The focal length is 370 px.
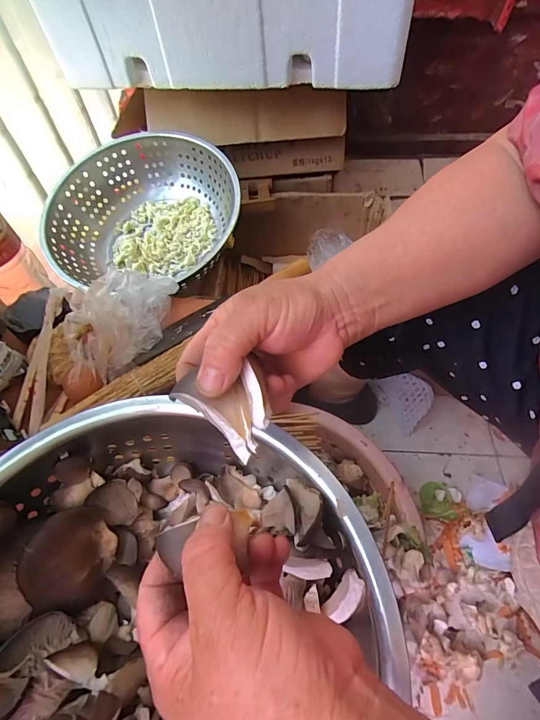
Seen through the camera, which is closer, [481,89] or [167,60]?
[167,60]

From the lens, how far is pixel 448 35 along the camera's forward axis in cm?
97.3

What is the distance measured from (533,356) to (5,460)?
1.561ft

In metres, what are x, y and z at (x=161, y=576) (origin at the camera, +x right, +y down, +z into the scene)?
(-0.056, 0.113, 0.193)

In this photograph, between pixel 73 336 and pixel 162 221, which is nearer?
pixel 73 336

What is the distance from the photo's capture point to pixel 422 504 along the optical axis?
64.6cm

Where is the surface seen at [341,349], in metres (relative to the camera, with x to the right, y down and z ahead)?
(0.048, -0.007, 0.251)

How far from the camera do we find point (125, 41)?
0.582 meters

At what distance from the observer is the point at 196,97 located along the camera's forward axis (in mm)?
633

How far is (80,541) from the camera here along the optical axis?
0.319 meters

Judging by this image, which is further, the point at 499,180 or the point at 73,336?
the point at 73,336

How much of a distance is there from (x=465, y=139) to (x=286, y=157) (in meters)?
0.766

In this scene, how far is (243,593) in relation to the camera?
0.154 metres

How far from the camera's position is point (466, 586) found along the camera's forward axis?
575 mm

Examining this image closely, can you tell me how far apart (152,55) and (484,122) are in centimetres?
103.7

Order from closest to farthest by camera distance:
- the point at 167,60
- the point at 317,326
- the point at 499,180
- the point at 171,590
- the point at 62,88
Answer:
the point at 171,590, the point at 317,326, the point at 499,180, the point at 167,60, the point at 62,88

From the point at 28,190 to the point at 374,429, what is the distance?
0.768 meters

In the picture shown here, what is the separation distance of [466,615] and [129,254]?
0.803 m

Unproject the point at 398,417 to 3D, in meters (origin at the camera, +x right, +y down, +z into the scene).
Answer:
(0.248, 0.111, 0.716)

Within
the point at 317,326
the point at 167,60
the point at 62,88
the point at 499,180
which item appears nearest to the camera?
the point at 317,326

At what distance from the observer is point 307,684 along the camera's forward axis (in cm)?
13.6

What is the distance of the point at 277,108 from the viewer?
2.097ft

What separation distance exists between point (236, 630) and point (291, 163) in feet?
2.683
